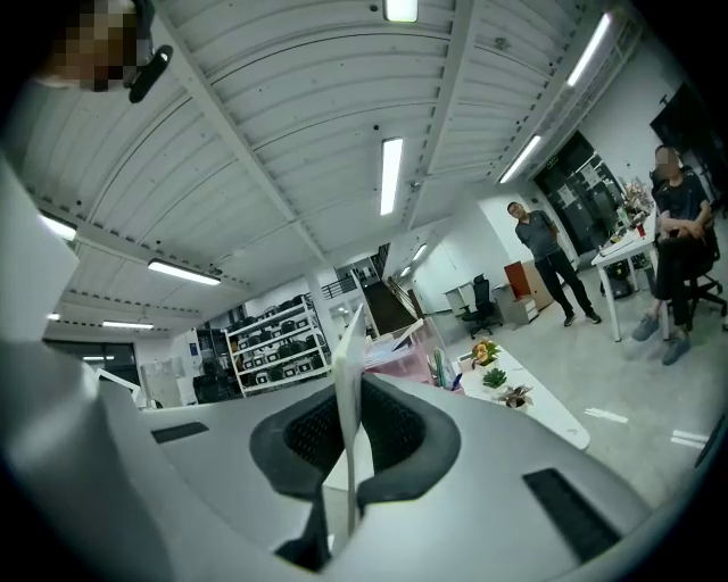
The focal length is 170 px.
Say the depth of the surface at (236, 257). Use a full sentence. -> The camera sees the surface at (236, 257) at a depth of 2.51 meters.
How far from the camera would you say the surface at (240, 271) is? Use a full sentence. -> The surface at (240, 271) lies at roughly 2.93 meters from the camera.
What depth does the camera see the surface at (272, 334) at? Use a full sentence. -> The surface at (272, 334) sits 3.23 meters from the camera.
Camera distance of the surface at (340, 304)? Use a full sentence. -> Relative to the camera, the surface at (340, 304) sits at a depth of 7.99 meters.
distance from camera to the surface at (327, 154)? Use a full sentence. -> The z-distance from the camera to the surface at (327, 154) is 1.55 meters.
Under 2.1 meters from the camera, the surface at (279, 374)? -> No.
